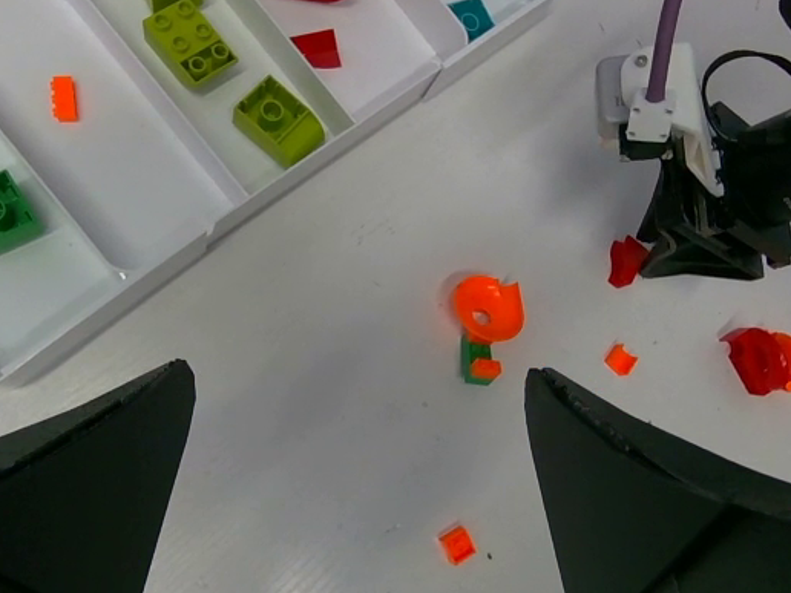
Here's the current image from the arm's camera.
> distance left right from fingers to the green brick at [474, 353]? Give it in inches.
Right 2.5 inches.
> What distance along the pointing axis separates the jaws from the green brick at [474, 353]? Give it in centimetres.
Around 13.5 centimetres.
